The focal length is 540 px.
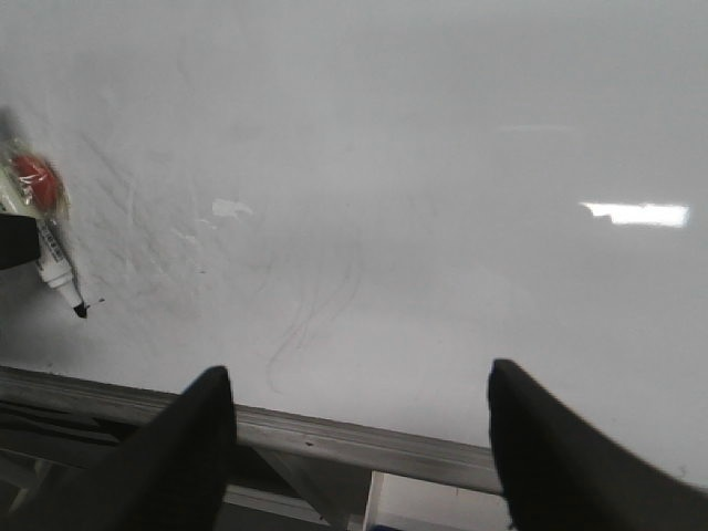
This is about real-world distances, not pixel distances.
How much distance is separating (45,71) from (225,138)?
10.8cm

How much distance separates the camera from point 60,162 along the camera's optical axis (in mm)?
289

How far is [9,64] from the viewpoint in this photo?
0.287 metres

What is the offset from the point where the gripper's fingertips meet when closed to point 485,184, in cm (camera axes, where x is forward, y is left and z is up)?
(10.6, -5.2, 6.1)

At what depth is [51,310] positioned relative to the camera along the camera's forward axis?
12.20 inches

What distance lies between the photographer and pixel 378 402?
0.257 m

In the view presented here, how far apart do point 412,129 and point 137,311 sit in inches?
6.88

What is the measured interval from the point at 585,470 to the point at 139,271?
0.259m

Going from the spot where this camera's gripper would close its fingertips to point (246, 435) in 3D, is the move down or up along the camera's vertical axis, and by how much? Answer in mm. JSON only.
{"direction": "down", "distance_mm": 61}

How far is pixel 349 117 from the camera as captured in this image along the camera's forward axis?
236 mm

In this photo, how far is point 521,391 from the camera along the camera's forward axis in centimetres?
9.5

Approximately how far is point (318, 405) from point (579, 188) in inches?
6.13

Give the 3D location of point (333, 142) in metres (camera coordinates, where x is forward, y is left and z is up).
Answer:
(0.240, 0.011, 0.050)

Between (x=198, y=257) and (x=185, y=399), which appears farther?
(x=198, y=257)

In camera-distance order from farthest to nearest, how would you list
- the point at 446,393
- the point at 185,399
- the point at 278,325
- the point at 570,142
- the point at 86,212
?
the point at 86,212, the point at 278,325, the point at 446,393, the point at 570,142, the point at 185,399

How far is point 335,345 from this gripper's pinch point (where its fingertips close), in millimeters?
142

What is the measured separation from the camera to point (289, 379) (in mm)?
270

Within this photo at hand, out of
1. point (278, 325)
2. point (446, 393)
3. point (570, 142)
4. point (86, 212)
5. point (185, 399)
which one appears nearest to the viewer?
point (185, 399)

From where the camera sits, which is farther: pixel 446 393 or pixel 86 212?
pixel 86 212

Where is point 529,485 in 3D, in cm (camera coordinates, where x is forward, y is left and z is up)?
(8.7, -2.7, -3.7)

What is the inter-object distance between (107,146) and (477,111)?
0.185 m

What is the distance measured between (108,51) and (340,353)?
0.607 ft

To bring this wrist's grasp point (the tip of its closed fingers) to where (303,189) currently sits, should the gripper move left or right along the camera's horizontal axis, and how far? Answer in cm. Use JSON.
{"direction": "left", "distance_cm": 2.6}

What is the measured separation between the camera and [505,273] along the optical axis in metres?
0.228

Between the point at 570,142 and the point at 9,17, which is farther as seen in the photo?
the point at 9,17

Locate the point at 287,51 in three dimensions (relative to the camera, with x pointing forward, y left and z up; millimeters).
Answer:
(239, 31, 89)

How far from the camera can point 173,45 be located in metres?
0.256
